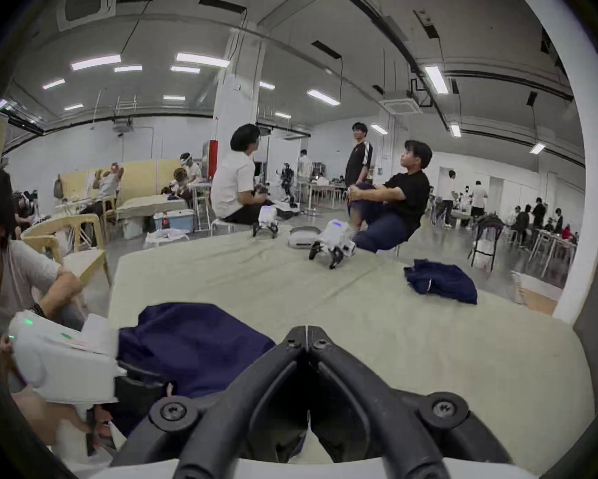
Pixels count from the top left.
i need the depth for the spot at (195, 142)
Measure in feet. A rough figure will do. Tell me briefly.
Somewhere near 22 feet.

What's the camera's distance to the spot at (154, 129) in feet? A rough figure will do. Tell me briefly.
Roughly 18 feet.

Given the spot at (460, 288) and the spot at (314, 262), return the one farther from the camera. Tell me briefly.
The spot at (314, 262) is the farther one.

